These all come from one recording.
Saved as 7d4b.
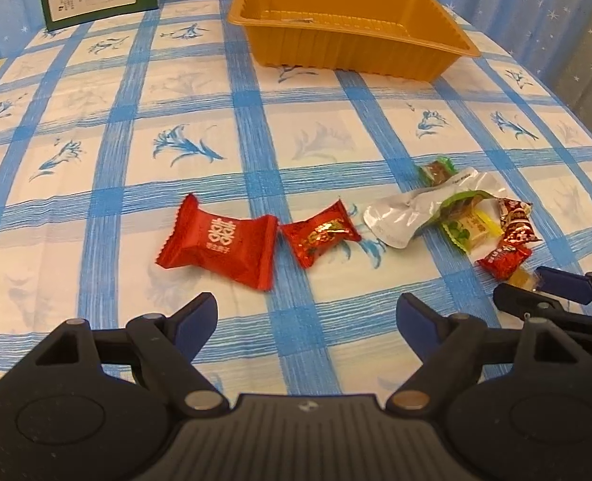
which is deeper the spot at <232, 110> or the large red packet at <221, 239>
Looks like the spot at <232, 110>.
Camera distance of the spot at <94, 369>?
About 6.7 centimetres.
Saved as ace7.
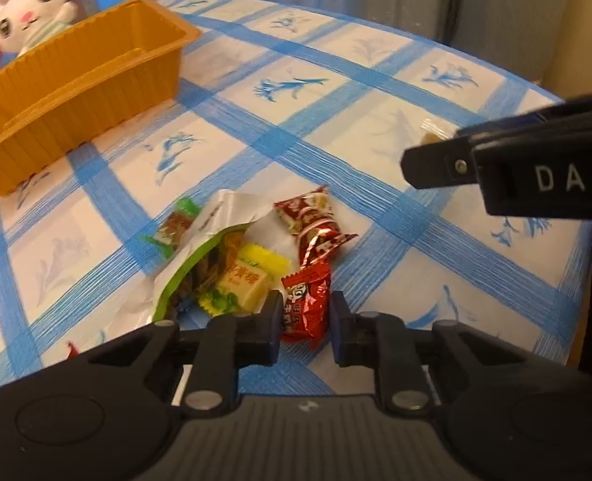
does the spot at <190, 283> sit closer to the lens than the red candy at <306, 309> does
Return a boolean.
false
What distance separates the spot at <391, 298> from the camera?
That's 17.4 centimetres.
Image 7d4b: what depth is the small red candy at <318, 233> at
Maybe 21.7 centimetres.
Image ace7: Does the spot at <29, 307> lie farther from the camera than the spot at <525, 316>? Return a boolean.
true
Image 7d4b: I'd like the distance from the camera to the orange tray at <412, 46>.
30.9 centimetres, roughly.
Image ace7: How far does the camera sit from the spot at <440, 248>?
Roughly 18.7 centimetres.
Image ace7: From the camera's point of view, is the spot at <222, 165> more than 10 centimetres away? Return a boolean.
true
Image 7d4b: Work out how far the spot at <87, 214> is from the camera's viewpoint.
Roughly 22.6 centimetres.
